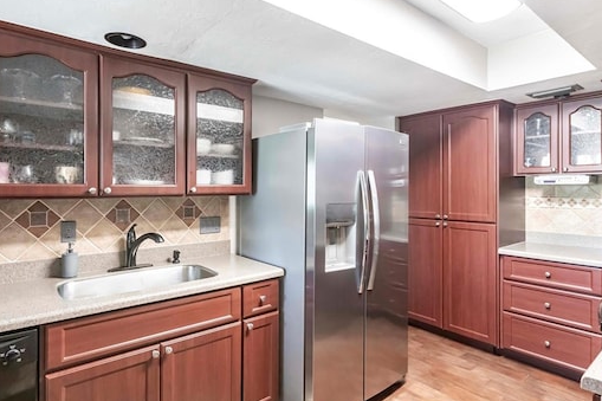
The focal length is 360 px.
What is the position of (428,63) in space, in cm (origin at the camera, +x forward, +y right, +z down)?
(217, 75, -82)

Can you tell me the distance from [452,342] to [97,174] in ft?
10.5

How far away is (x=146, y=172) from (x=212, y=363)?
1099mm

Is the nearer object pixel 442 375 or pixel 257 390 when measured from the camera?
pixel 257 390

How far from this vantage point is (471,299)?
3.21 meters

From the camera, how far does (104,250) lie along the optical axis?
6.79 feet

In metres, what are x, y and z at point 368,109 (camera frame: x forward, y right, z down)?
(3.40, 0.62, -0.86)

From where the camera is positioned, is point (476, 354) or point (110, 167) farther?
point (476, 354)

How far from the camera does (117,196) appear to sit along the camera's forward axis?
6.08 ft

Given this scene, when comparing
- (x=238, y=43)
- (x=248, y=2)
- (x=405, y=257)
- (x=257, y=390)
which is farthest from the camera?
(x=405, y=257)

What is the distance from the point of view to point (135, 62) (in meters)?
1.88

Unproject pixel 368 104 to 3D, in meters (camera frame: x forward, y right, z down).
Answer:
(3.19, 0.59, -0.85)

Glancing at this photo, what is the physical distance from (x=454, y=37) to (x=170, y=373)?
260cm

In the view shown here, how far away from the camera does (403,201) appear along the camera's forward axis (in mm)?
2575

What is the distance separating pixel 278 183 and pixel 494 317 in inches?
87.5

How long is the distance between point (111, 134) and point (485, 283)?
3048 millimetres

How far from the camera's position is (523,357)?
2972mm

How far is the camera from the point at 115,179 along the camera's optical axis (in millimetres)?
1850

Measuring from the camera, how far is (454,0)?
5.76 feet

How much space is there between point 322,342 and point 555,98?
2685mm

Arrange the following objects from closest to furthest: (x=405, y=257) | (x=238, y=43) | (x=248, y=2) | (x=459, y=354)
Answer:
(x=248, y=2) < (x=238, y=43) < (x=405, y=257) < (x=459, y=354)

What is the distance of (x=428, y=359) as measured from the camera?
118 inches
